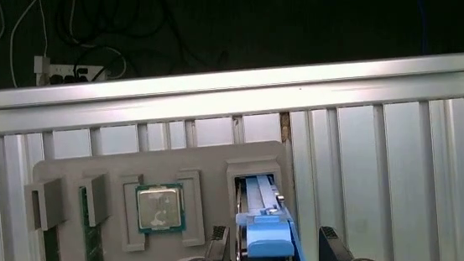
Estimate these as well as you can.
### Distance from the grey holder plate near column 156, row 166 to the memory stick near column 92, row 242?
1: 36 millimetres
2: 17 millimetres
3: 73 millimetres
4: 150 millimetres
3: 73 millimetres

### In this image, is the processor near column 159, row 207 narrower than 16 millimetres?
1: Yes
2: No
2: No

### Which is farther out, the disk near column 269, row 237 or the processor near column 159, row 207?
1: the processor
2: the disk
1: the processor

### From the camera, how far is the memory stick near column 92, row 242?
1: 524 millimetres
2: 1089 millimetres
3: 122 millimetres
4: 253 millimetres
4: 253 millimetres

